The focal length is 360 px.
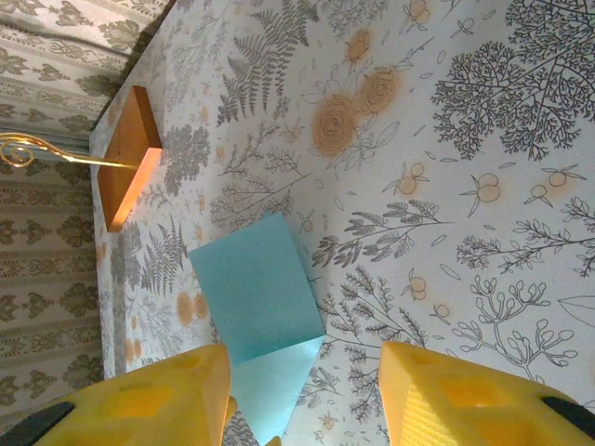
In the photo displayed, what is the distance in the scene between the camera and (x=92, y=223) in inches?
30.70

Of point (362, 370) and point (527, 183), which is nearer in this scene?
point (527, 183)

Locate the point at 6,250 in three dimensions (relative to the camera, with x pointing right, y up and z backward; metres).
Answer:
(-0.550, -0.052, -0.670)

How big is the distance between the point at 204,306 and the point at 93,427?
1.159 feet

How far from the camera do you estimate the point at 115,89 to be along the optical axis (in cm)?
64.5

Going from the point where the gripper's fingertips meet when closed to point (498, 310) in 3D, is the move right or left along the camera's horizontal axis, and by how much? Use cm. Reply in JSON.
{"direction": "right", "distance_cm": 10.1}

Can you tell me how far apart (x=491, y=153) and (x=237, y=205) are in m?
0.232

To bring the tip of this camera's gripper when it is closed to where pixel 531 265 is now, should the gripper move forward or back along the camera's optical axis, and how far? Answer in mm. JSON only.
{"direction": "forward", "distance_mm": 81}

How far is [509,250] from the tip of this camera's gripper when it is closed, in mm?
139

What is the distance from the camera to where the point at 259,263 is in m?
0.291

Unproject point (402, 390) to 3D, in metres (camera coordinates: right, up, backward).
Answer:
(0.021, -0.035, -0.075)

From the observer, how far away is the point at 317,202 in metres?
0.278

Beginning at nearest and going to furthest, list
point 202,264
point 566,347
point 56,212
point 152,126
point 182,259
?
point 566,347 → point 202,264 → point 182,259 → point 152,126 → point 56,212

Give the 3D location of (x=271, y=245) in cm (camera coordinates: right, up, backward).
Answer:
(-2.3, -1.8, -28.9)

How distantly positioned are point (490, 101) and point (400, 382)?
16.8 cm

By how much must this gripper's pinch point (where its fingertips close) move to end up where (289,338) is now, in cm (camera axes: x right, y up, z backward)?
(-0.9, -5.4, -18.8)

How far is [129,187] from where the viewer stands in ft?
1.717

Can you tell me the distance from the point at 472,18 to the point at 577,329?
0.544 ft

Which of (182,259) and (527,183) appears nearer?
(527,183)

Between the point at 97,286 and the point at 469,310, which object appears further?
the point at 97,286

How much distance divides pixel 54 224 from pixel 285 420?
26.49 inches

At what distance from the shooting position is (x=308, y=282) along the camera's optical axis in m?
0.284

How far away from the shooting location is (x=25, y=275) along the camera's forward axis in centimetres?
67.9

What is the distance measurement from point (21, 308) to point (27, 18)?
492 mm

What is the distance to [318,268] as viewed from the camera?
27.7 centimetres

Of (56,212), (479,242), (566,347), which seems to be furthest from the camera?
(56,212)

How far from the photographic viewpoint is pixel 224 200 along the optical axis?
371mm
